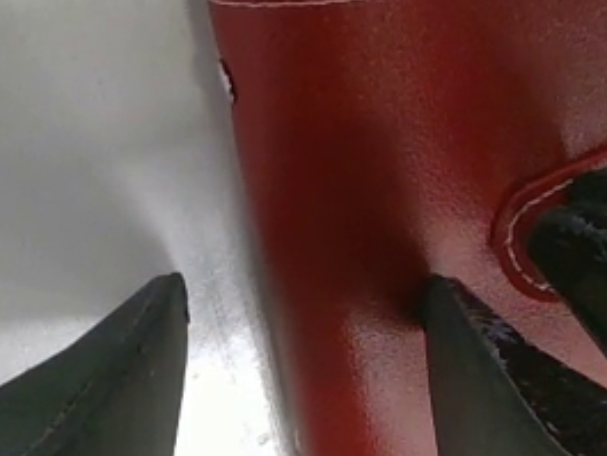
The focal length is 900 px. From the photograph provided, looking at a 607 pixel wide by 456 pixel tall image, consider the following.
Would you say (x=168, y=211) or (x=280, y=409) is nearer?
(x=168, y=211)

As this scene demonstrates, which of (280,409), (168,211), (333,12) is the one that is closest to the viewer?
(333,12)

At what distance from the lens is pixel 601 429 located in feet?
0.267

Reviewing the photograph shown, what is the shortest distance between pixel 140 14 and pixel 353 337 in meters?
0.066

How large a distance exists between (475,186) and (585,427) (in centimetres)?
6.9

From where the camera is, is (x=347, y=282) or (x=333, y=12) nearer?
(x=333, y=12)

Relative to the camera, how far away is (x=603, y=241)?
0.425 feet

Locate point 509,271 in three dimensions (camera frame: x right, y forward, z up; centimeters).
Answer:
(3.6, 15.5, -0.8)

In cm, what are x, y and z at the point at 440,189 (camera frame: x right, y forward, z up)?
(2.2, 14.4, 0.7)

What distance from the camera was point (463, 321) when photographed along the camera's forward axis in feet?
0.384

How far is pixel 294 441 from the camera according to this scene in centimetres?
17.9

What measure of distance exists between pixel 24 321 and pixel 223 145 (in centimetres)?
4.4

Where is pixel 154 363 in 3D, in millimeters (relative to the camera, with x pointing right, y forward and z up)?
(-20, 116, -18)

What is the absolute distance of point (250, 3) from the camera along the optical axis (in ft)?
0.410

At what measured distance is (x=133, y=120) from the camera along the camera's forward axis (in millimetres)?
137

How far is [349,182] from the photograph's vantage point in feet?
0.456

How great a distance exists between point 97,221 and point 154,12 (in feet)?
0.115

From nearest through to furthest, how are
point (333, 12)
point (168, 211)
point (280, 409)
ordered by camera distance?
point (333, 12), point (168, 211), point (280, 409)

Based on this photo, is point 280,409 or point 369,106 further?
point 280,409

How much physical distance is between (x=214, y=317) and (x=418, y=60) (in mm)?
60

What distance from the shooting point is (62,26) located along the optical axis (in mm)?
127

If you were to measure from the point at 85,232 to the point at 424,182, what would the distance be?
0.182ft

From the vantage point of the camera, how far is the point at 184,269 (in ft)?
0.499
